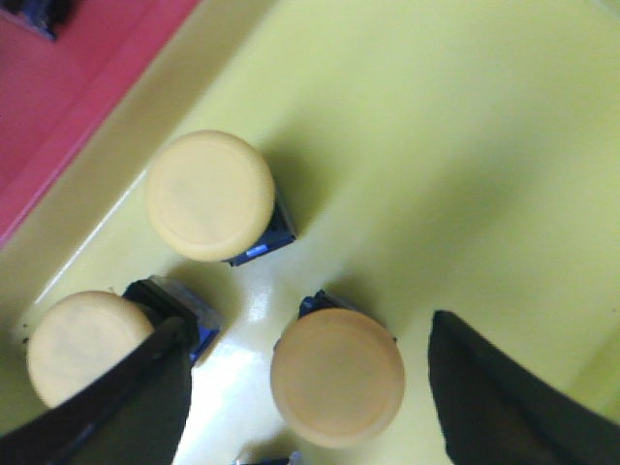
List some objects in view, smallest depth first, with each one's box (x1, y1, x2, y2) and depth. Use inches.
- round beige button: [271, 308, 405, 448], 5.4 in
- round beige button: [146, 131, 275, 262], 5.4 in
- round beige button: [27, 292, 153, 408], 5.5 in
- yellow plastic bin: [0, 0, 620, 465], 8.2 in

